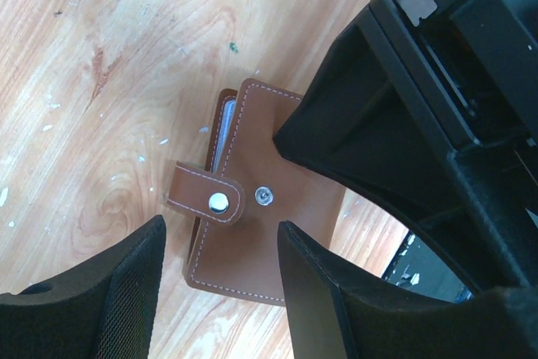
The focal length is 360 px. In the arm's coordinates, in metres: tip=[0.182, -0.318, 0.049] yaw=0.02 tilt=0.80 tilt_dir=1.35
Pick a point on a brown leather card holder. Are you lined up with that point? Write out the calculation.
Brown leather card holder: pixel (251, 190)
Going straight down, the gripper lands at: (214, 216)
Error right in the picture ≈ 0.018 m
Error up in the picture ≈ 0.012 m
Picture right, in the arm's axes = (cos(yaw), sin(yaw)) = (cos(0.02), sin(0.02)) = (1.000, 0.020)
Picture up, in the arm's axes = (-sin(yaw), cos(yaw)) = (-0.020, 1.000)
Move = error right × picture right + error up × picture up = 0.018 × (1.000, 0.020) + 0.012 × (-0.020, 1.000) = (0.018, 0.012) m
Target = tip + move = (0.182, -0.318) + (0.018, 0.012) = (0.200, -0.306) m
Distance to move = √(0.018² + 0.012²) = 0.022 m
Lined up (within 0.02 m)? 0.022 ≥ 0.02, so no
